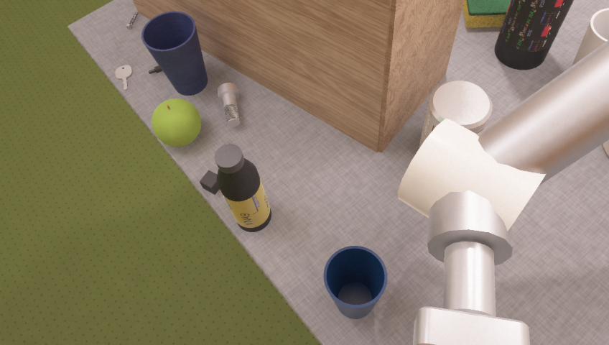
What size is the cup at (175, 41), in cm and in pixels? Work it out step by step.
Real size ~ 12.2 cm
Opposite edges: (157, 15), (205, 85)
Size in the image = sqrt((205 - 157)**2 + (85 - 15)**2) = 85 px
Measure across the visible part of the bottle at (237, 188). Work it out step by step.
Real size ~ 4.6 cm
Opposite edges: (223, 196), (259, 178)
Size in the image = sqrt((259 - 223)**2 + (196 - 178)**2) = 40 px
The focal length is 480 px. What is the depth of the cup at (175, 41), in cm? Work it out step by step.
Depth = focal length * real size / size in the image = 480 * 12.2 / 85 = 68.9 cm
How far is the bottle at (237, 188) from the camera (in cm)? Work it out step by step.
Depth = focal length * real size / size in the image = 480 * 4.6 / 40 = 55.2 cm
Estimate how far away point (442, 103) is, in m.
0.581
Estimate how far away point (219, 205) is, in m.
0.663
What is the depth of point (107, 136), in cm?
191.6
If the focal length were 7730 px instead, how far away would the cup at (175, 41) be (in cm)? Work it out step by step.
Depth = focal length * real size / size in the image = 7730 * 12.2 / 85 = 1109.5 cm
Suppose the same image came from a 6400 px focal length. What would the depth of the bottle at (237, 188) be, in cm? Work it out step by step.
Depth = focal length * real size / size in the image = 6400 * 4.6 / 40 = 736.0 cm
